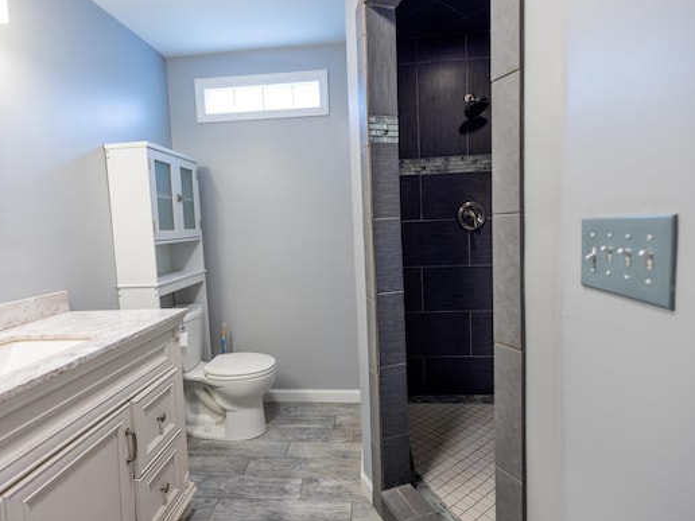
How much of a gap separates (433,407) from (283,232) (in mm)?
1544

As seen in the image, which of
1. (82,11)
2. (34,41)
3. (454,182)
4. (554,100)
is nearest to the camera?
(554,100)

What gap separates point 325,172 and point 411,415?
5.54ft

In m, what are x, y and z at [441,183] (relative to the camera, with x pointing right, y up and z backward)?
(0.60, 0.50, -2.59)

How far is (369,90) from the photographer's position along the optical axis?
5.08 ft

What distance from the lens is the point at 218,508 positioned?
179cm

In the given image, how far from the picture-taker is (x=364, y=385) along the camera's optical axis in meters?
1.83

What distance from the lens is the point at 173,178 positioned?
7.54 feet

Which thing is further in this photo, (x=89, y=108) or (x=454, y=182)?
(x=454, y=182)

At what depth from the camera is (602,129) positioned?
0.61m

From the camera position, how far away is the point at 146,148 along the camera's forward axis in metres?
2.02

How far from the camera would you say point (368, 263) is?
166cm

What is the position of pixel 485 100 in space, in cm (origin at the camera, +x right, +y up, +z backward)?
(84, 98, -245)

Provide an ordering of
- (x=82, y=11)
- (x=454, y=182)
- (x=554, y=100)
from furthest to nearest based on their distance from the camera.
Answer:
(x=454, y=182)
(x=82, y=11)
(x=554, y=100)

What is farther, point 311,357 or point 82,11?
point 311,357

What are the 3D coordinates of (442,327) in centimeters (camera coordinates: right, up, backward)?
(63, -45, -269)

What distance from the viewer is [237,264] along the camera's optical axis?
110 inches

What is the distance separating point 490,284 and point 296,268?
51.2 inches

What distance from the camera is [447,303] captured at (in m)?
2.67

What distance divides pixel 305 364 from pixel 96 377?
5.98 feet

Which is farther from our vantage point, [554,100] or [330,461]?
[330,461]

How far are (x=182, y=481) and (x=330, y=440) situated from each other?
926mm

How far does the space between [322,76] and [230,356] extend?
197 cm
